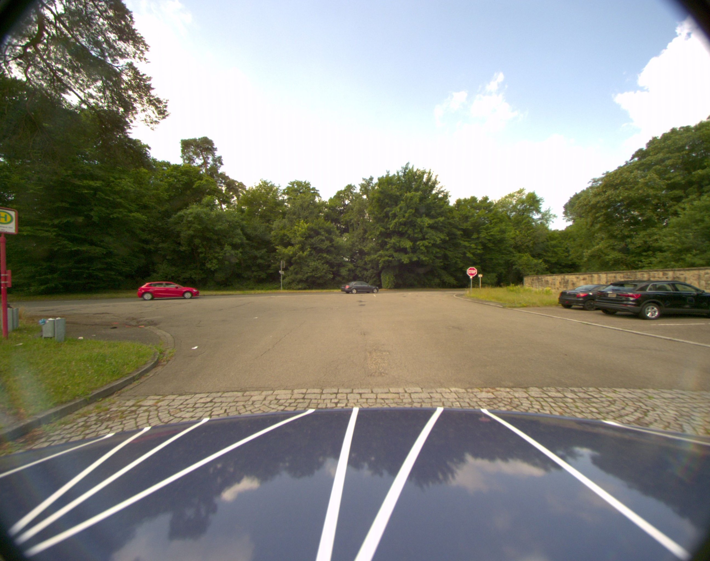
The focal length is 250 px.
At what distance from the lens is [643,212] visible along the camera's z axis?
34465mm

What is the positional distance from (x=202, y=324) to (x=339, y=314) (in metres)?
5.85

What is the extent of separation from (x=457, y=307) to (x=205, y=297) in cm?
2175

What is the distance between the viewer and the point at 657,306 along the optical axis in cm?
1003

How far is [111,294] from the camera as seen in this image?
23.5 m

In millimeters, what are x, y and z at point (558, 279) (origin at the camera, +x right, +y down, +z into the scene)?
(19323, -335, 23871)

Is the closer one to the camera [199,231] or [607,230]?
[199,231]

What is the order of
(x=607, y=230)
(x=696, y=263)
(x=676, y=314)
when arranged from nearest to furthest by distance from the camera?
1. (x=676, y=314)
2. (x=696, y=263)
3. (x=607, y=230)

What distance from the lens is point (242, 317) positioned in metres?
11.9

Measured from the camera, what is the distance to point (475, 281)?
4680cm

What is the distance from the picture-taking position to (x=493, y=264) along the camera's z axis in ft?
177

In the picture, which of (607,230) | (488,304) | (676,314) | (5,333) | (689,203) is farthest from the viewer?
(607,230)

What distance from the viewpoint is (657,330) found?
8.71 metres

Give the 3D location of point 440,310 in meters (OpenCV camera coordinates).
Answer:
(4.53, 1.46, 13.43)

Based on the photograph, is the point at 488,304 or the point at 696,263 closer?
the point at 488,304

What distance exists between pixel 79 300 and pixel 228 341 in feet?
80.0

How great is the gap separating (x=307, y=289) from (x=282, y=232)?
930cm

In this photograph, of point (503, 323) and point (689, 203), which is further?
point (689, 203)

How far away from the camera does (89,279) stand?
23.1 metres

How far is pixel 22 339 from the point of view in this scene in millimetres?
6975

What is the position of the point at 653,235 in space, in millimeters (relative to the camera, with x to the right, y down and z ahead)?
(32798, -5210, 27552)

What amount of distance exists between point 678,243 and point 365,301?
28.9 m

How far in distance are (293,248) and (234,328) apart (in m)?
27.5
